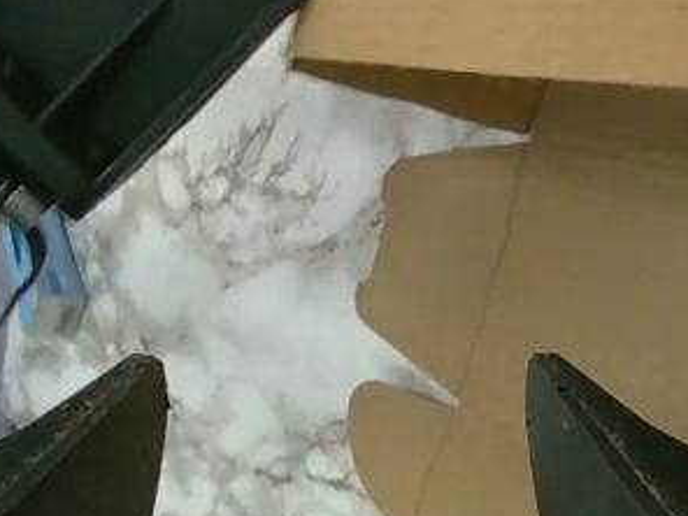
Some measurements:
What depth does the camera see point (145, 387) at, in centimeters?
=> 13.5 centimeters
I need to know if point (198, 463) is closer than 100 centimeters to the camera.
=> yes
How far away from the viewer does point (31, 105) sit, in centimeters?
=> 23.7 centimeters
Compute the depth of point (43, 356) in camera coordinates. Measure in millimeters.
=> 677 millimeters
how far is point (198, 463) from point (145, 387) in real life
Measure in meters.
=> 0.337 meters
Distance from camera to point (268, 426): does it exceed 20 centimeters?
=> yes
